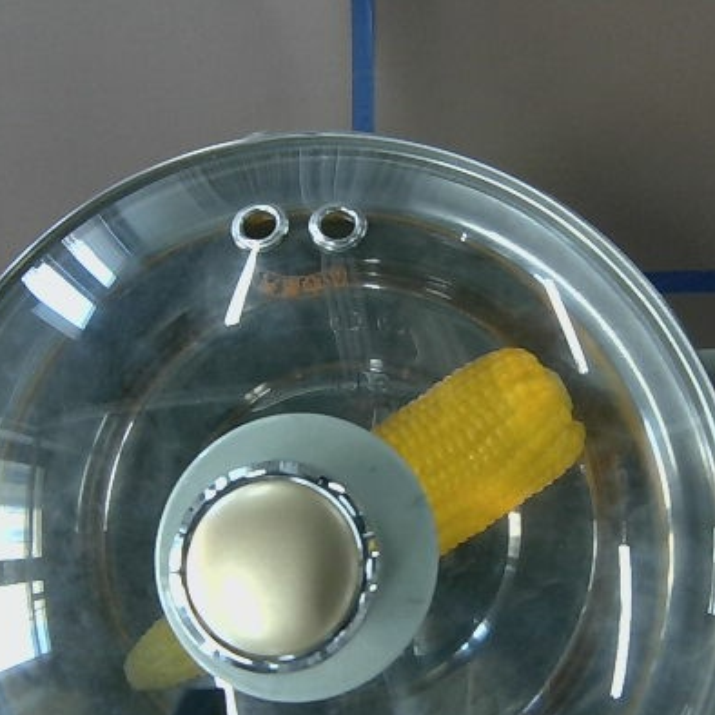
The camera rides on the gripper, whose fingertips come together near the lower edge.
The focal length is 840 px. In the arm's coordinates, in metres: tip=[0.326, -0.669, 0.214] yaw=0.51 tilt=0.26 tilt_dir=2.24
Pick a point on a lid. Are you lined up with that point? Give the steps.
Lid: at (147, 450)
Spot straight below the gripper: (468, 610)
Error right in the picture ≈ -0.118 m
Error up in the picture ≈ 0.061 m
Picture right, in the arm's axes = (cos(yaw), sin(yaw)) = (cos(0.51), sin(0.51)) = (0.873, 0.488)
Picture up, in the arm's axes = (-sin(yaw), cos(yaw)) = (-0.488, 0.873)
Move = error right * picture right + error up * picture up = -0.118 * (0.873, 0.488) + 0.061 * (-0.488, 0.873) = (-0.133, -0.004) m
Target = tip + move = (0.326, -0.669) + (-0.133, -0.004) = (0.193, -0.673) m
Distance to move = sqrt((-0.133)^2 + (-0.004)^2) = 0.133 m
Lined up (within 0.02 m)? 0.133 >= 0.02, so no
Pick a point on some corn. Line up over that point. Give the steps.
Corn: at (490, 434)
Spot straight below the gripper: (468, 610)
Error right in the picture ≈ 0.007 m
Error up in the picture ≈ 0.062 m
Picture right, in the arm's axes = (cos(yaw), sin(yaw)) = (cos(0.51), sin(0.51)) = (0.873, 0.488)
Picture up, in the arm's axes = (-sin(yaw), cos(yaw)) = (-0.488, 0.873)
Move = error right * picture right + error up * picture up = 0.007 * (0.873, 0.488) + 0.062 * (-0.488, 0.873) = (-0.024, 0.058) m
Target = tip + move = (0.326, -0.669) + (-0.024, 0.058) = (0.302, -0.611) m
Distance to move = sqrt((-0.024)^2 + 0.058^2) = 0.063 m
Lined up to begin with (within 0.02 m)? 0.063 >= 0.02, so no
